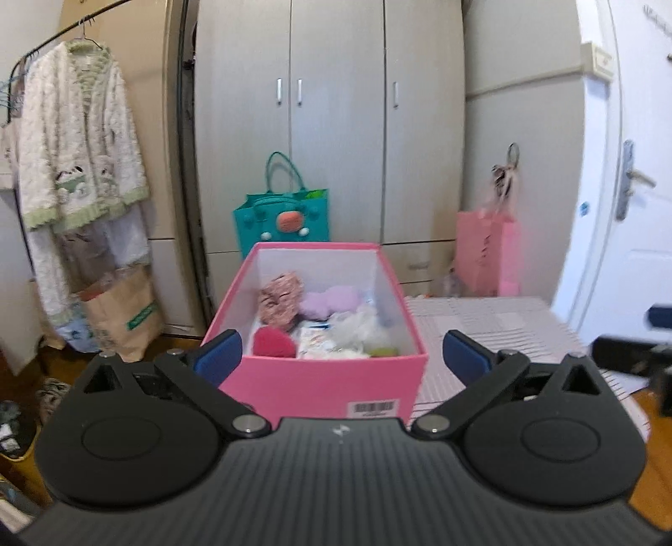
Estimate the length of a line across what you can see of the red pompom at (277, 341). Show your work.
Actual size ~ 5.4 cm
Edge pixels: (253, 340), (294, 343)
Size in the image = sqrt((294 - 253)**2 + (343 - 340)**2) = 41 px
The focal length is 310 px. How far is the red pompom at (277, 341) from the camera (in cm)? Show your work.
Depth = focal length * actual size / size in the image = 310 * 5.4 / 41 = 40.8 cm
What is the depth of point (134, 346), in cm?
100.9
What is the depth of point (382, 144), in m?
1.120
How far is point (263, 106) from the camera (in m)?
0.998
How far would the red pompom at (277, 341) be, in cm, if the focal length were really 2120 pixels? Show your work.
Depth = focal length * actual size / size in the image = 2120 * 5.4 / 41 = 279.2 cm
